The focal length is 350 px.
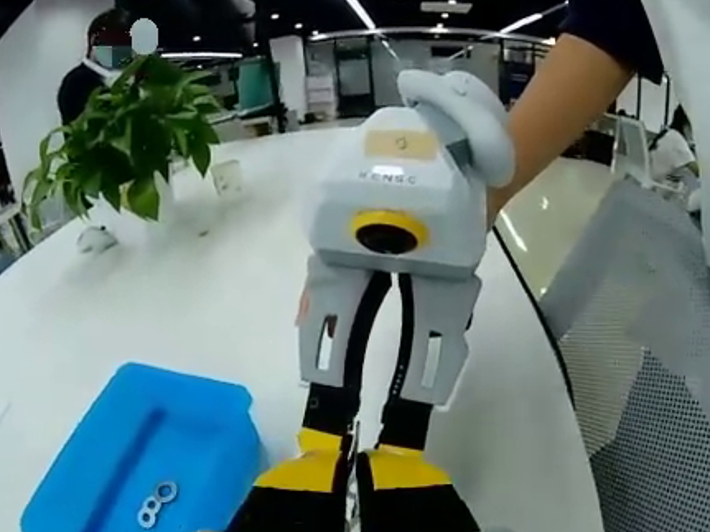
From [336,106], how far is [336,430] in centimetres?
685.5

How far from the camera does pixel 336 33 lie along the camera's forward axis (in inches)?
218.09

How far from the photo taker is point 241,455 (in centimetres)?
18.9

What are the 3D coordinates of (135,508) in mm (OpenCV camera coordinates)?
(-153, 165, 161)

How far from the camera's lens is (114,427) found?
0.643 ft

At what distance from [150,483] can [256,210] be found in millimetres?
536

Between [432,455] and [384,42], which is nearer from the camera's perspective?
[432,455]

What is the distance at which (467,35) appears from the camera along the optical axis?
5133 millimetres

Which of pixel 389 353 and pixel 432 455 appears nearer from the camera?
pixel 432 455

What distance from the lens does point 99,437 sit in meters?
0.180

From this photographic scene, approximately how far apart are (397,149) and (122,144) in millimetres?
446

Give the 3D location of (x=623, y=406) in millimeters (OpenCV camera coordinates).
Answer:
(228, 112, 210)

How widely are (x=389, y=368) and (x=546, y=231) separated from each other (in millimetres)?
2435

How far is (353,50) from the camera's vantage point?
5.653 meters

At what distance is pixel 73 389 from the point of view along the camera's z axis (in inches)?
10.23

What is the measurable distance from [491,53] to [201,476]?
697.0 centimetres

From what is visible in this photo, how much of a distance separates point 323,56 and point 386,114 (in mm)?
6921

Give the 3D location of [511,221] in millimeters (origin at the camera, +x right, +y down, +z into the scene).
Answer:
(1179, -353, 2431)

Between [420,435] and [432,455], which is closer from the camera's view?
[420,435]

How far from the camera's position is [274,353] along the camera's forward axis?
304 mm

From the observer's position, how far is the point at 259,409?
0.248 meters

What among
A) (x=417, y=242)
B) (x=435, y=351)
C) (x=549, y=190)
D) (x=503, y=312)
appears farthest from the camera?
(x=549, y=190)

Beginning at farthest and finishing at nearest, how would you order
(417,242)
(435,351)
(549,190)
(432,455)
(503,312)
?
(549,190), (503,312), (432,455), (435,351), (417,242)
